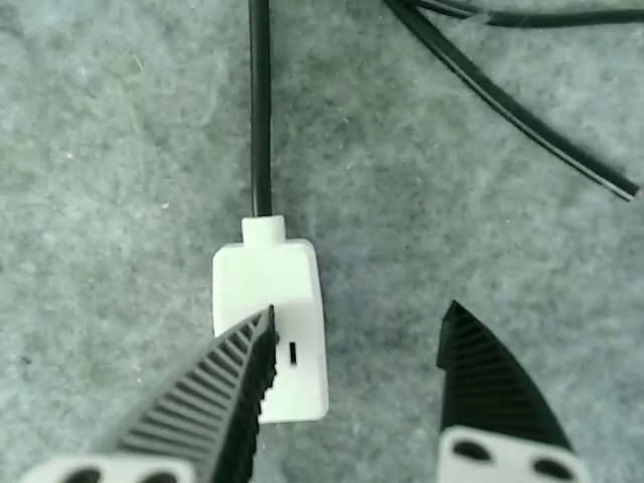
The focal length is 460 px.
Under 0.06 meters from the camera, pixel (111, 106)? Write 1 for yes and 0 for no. 0
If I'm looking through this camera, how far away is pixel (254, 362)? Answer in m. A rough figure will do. 0.10 meters
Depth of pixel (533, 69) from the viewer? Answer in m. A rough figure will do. 0.10 meters
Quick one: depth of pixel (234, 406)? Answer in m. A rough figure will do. 0.08 meters
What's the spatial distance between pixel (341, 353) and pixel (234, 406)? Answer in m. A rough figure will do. 0.05 meters
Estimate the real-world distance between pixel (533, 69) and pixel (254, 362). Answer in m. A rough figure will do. 0.09 meters
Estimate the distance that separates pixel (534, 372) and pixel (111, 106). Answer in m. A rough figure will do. 0.13 meters
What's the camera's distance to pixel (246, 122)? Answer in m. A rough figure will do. 0.11 meters
